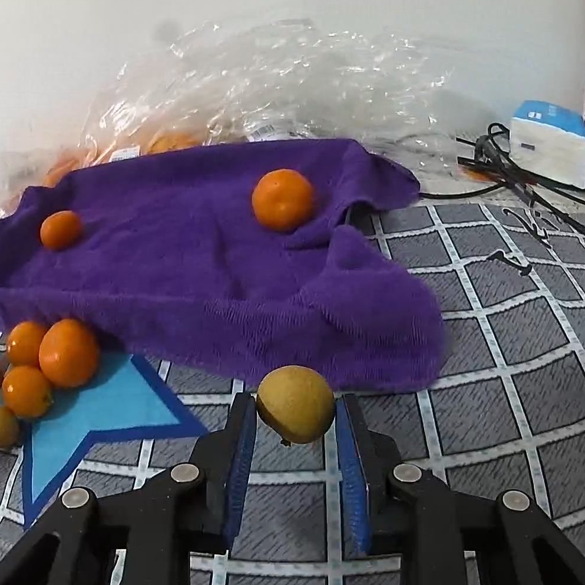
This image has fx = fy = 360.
pixel of the yellow-green fruit = x=295, y=403
grey checked bedspread pixel = x=553, y=359
the white-blue box at pixel x=551, y=144 range from camera (centimeters) = 26.3
